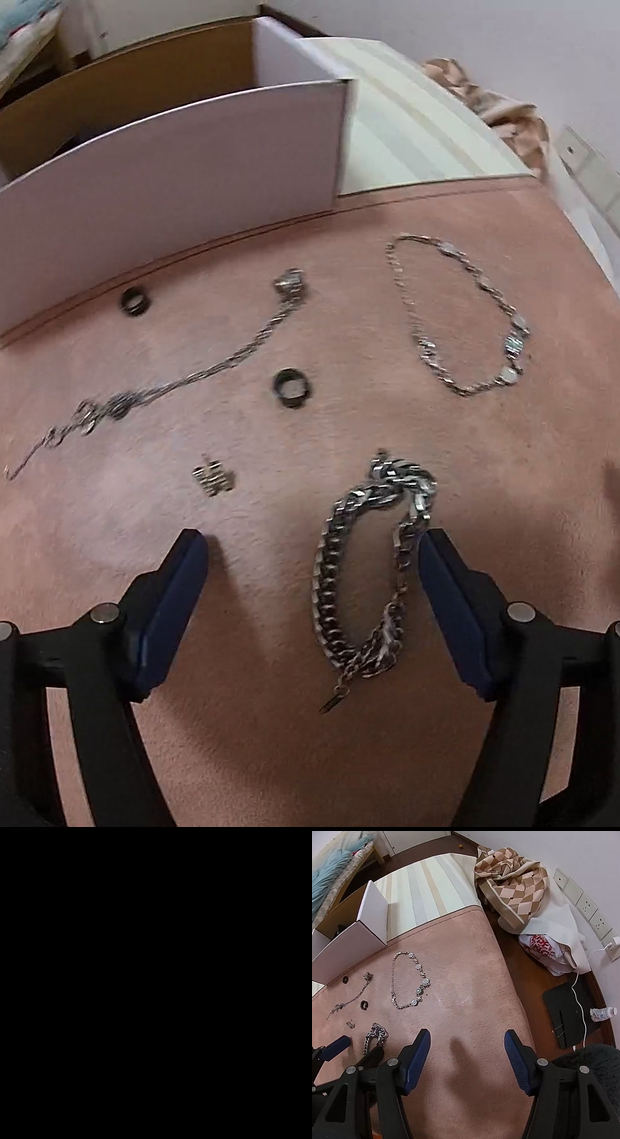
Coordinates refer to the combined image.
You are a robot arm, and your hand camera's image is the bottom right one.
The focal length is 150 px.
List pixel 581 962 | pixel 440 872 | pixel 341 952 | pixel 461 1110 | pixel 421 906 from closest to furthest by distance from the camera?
pixel 461 1110 < pixel 341 952 < pixel 421 906 < pixel 440 872 < pixel 581 962

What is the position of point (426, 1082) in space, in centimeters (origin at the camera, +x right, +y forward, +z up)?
(-4.4, 13.8, -10.8)

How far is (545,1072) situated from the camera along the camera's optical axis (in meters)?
0.061

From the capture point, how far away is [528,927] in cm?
52.9

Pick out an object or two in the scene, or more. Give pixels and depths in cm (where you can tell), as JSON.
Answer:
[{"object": "checkered cloth", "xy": [512, 883], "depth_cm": 54.6}, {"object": "wall socket strip", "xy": [588, 910]}, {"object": "thick chain", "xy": [376, 1036]}, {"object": "gem bracelet", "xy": [409, 981]}, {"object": "white bag", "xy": [554, 944], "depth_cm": 43.4}]

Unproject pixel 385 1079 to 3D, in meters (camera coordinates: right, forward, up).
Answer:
(-0.040, 0.056, -0.046)

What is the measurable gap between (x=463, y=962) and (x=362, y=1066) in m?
0.158

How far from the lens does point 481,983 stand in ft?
0.540

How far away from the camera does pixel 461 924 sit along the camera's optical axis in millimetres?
194

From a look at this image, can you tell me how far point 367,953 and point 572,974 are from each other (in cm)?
72.7

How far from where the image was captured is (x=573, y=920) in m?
0.443

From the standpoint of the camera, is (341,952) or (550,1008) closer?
(341,952)

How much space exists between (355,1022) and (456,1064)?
0.161 m

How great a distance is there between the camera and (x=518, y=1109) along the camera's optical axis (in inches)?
4.49

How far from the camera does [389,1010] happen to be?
0.171 m

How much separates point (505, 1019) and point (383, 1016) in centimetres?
14.7

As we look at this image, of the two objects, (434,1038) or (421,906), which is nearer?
(434,1038)

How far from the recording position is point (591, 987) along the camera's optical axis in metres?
0.500
